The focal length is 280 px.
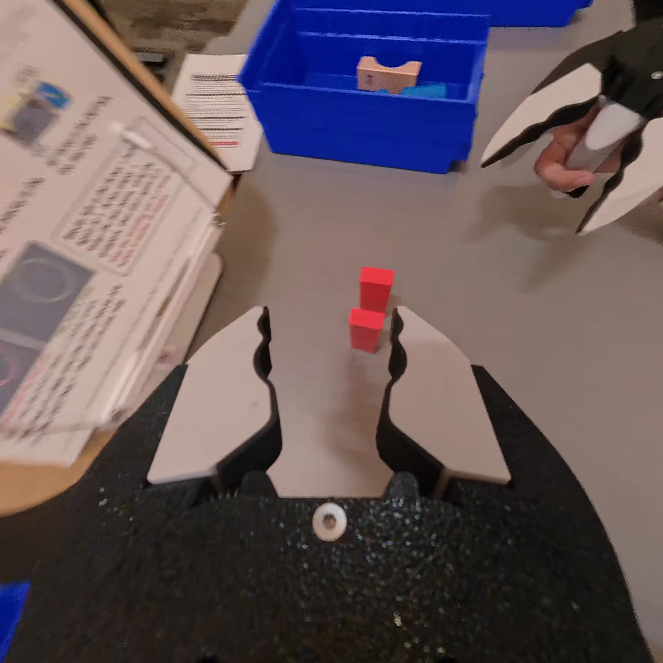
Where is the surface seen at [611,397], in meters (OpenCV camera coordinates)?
(0.288, 0.068, 0.286)

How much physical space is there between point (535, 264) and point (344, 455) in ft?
1.049

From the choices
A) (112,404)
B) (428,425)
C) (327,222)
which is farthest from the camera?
(327,222)

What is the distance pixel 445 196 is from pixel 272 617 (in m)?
0.442

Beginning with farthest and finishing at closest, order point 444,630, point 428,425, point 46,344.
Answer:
point 46,344
point 428,425
point 444,630

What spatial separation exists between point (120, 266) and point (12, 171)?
7.5 cm

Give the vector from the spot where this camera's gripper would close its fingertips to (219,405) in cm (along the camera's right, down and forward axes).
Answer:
(-3.0, 3.1, -6.7)

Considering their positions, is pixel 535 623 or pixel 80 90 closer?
pixel 535 623

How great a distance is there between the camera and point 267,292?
36.0 centimetres

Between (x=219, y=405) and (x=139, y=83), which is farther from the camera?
(x=139, y=83)

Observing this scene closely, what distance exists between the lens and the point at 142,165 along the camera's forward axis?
229 mm

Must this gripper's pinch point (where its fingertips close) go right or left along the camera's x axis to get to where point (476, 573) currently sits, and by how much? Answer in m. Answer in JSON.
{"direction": "right", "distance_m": 0.023}

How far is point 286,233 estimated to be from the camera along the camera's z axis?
385mm

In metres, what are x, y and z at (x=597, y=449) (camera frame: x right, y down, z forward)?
(0.261, 0.115, 0.273)

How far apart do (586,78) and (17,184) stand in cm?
39.0

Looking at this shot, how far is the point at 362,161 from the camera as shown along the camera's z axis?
407 millimetres

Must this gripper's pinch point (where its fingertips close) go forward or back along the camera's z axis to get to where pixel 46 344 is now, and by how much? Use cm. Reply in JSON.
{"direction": "forward", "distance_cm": 4.9}

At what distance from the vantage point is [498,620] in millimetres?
39

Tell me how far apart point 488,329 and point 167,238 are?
1.121 ft

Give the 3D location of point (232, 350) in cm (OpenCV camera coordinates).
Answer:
(-3.4, 0.7, 9.6)

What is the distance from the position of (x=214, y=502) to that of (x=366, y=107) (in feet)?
1.332

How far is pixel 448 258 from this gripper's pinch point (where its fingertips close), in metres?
0.269

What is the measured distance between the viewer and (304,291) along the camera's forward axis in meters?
0.355

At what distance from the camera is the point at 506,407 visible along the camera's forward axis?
0.246ft

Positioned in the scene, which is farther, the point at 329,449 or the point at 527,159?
the point at 527,159

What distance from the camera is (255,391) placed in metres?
0.080

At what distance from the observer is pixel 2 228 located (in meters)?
0.174
